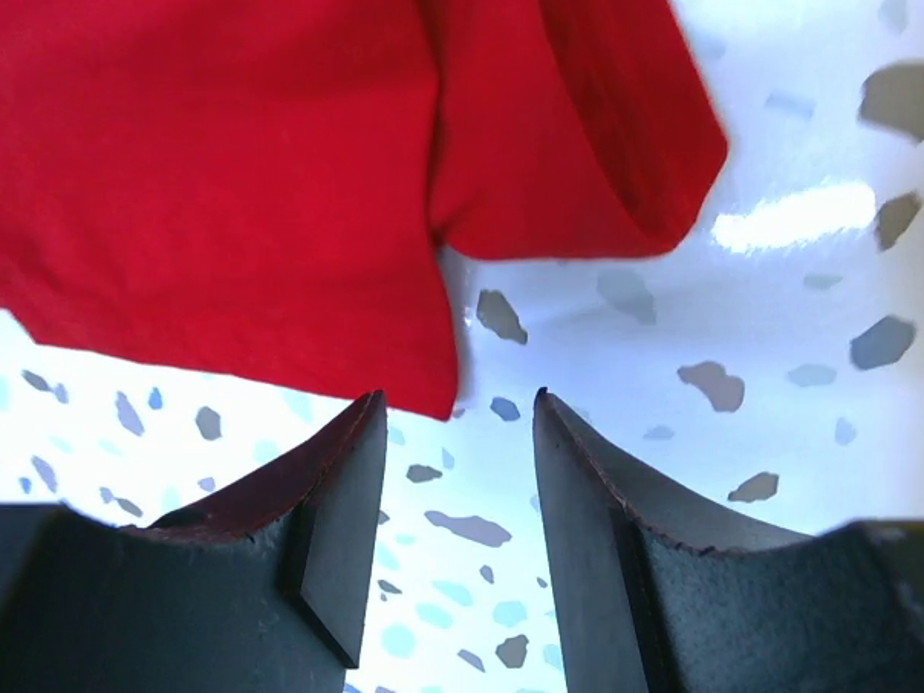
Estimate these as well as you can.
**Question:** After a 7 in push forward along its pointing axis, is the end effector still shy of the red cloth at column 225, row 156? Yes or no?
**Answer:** No.

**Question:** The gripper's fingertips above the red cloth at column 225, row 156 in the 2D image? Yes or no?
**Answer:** No.

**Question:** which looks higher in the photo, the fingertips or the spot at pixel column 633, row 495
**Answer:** The fingertips.

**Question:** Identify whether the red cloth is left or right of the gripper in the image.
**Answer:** left

